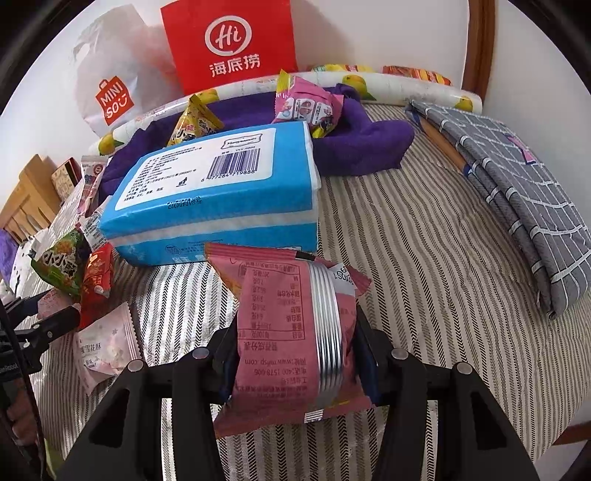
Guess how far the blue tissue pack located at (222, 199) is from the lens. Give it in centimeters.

11.3 centimeters

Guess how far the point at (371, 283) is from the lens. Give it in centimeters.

13.7 centimeters

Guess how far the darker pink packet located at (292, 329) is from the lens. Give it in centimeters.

7.8 centimeters

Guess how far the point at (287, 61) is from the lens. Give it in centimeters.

30.3 centimeters

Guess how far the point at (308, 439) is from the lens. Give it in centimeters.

8.8 centimeters

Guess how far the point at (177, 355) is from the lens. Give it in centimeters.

11.7 centimeters

